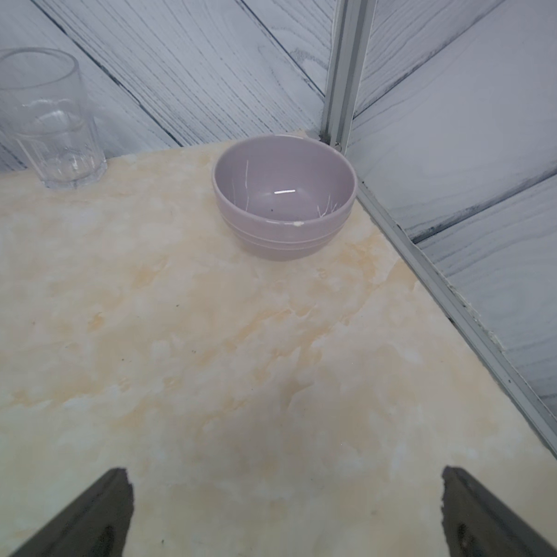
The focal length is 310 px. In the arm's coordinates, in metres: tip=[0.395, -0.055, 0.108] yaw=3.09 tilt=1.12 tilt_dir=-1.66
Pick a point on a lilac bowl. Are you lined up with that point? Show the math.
Lilac bowl: pixel (284, 193)
Where the gripper would land if lowered straight down: (278, 502)
Error right in the image ~ -0.002 m
Error up in the image ~ 0.236 m
Image right, in the arm's axes = (cos(yaw), sin(yaw)) = (cos(3.09), sin(3.09)) = (-0.999, 0.052)
Image up, in the arm's axes = (-sin(yaw), cos(yaw)) = (-0.052, -0.999)
Move = error right * image right + error up * image up = -0.002 * (-0.999, 0.052) + 0.236 * (-0.052, -0.999) = (-0.010, -0.236) m
New position = tip + move = (0.395, -0.055) + (-0.010, -0.236) = (0.385, -0.291) m
Distance to move = sqrt((-0.010)**2 + (-0.236)**2) = 0.236 m
Lined up (within 0.02 m)? 0.236 >= 0.02, so no
